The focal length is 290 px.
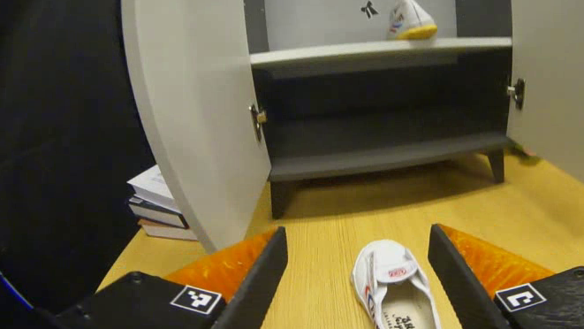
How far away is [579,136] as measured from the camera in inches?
9.12

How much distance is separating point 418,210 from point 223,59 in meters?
0.417

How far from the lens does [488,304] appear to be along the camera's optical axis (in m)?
0.070

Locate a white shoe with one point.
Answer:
[396, 309]

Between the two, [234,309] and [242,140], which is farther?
[242,140]

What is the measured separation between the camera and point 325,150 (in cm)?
50.5

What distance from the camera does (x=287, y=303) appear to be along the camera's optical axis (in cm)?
36.1

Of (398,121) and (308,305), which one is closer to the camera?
(308,305)

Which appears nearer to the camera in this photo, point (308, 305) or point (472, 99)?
point (308, 305)

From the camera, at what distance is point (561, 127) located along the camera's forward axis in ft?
0.867

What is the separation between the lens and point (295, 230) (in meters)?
0.499

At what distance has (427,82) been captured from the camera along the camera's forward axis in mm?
587

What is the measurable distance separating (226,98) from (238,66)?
0.072 m

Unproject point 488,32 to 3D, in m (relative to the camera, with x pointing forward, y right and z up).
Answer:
(0.404, 0.384, 0.292)

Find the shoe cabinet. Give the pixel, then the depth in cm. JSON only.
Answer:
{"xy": [367, 53], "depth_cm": 35.9}

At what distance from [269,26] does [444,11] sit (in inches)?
16.51

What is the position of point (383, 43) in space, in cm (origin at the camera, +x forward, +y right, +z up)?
(34.5, 12.4, 19.1)

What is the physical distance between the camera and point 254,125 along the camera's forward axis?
0.429 meters

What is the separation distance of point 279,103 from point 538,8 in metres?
0.564
